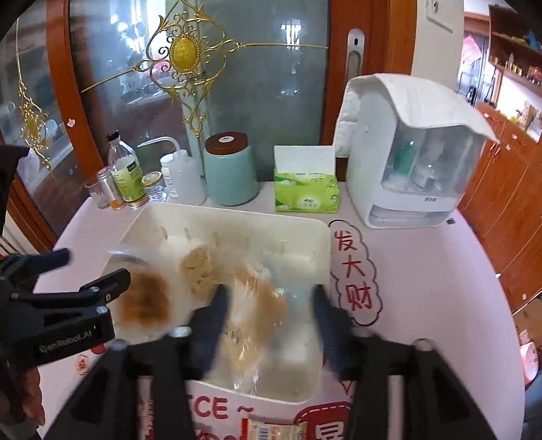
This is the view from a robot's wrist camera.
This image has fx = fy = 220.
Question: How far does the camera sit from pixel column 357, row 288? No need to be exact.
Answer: around 33 centimeters

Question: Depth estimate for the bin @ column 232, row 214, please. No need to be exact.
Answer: around 34 centimeters

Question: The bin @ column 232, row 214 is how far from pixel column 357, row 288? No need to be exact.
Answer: around 23 centimeters

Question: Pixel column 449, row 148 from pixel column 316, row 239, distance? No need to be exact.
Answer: around 30 centimeters

